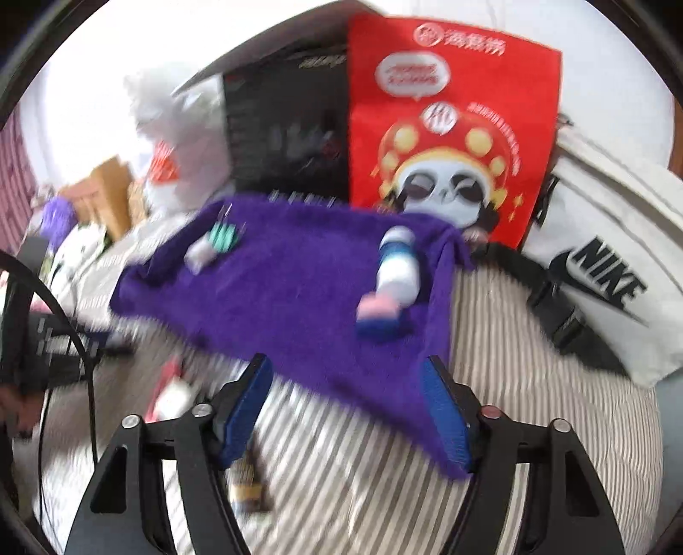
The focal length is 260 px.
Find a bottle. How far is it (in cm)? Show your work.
Position in the image: (399, 268)
Endpoints: (379, 265), (419, 267)
Apparent span = sqrt((419 - 379)**2 + (267 - 265)**2) = 40 px
Actual span ~ 3.5 cm
Distance from the camera = focal length * actual span / apparent span = 260 * 3.5 / 40 = 22.8 cm
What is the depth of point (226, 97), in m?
0.281
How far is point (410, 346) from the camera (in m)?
0.202
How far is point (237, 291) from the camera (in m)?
0.252
